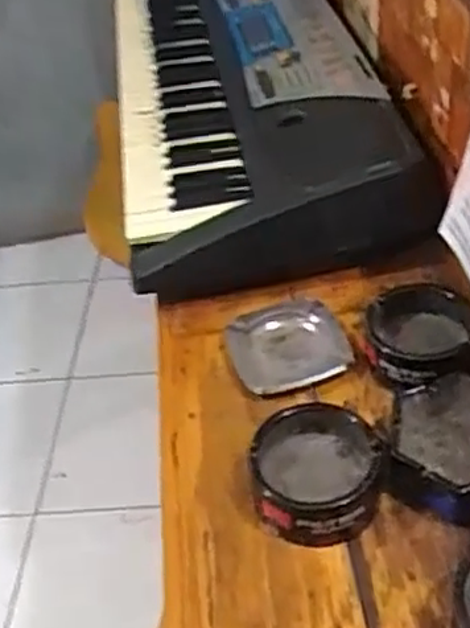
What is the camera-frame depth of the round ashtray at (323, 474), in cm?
63.4
